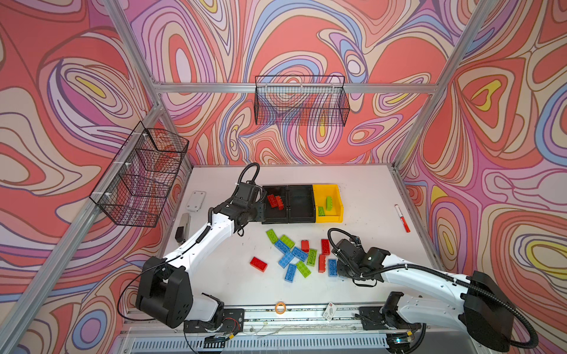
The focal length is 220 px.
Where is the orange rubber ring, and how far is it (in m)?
(280, 303), 0.771 m
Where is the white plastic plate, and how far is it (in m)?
(197, 198), 1.073 m
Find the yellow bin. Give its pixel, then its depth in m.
(321, 192), 1.078 m
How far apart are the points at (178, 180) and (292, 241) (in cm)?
70.3
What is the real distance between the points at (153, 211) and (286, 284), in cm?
55.0
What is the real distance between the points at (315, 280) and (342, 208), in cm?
32.9
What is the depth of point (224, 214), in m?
0.58
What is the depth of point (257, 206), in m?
0.77
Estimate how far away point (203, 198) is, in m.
1.07
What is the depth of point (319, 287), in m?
0.83
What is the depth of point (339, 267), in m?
0.75
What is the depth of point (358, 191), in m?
1.13
